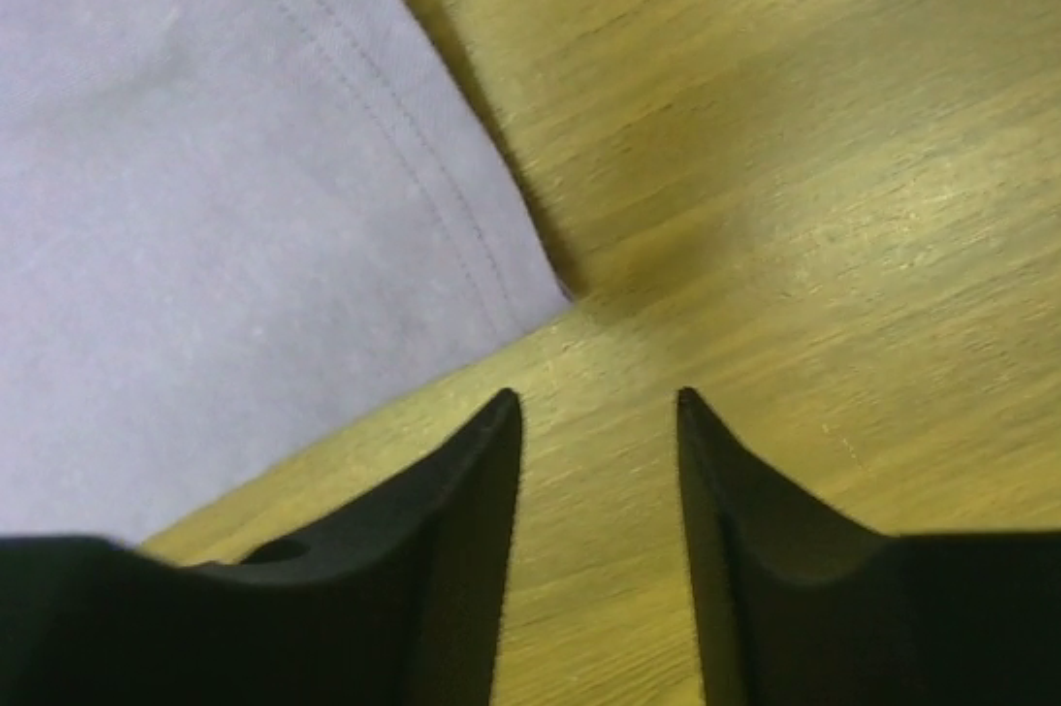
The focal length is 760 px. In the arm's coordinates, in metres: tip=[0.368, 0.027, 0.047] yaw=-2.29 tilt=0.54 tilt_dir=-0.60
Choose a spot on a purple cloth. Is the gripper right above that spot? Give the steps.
Purple cloth: at (264, 224)
Going straight down, the gripper lands at: (610, 343)
Error right in the image ≈ -0.078 m
Error up in the image ≈ 0.030 m
Image right, in the arm's axes = (cos(yaw), sin(yaw)) = (cos(-2.29), sin(-2.29)) = (-0.659, -0.752)
Image up, in the arm's axes = (-sin(yaw), cos(yaw)) = (0.752, -0.659)
Move = error right · image right + error up · image up = -0.078 · (-0.659, -0.752) + 0.030 · (0.752, -0.659) = (0.074, 0.039) m
Target = tip + move = (0.368, 0.027) + (0.074, 0.039) = (0.442, 0.066) m
Length of the move = √(0.074² + 0.039²) = 0.084 m
Lined up (within 0.02 m)? 0.084 ≥ 0.02, so no
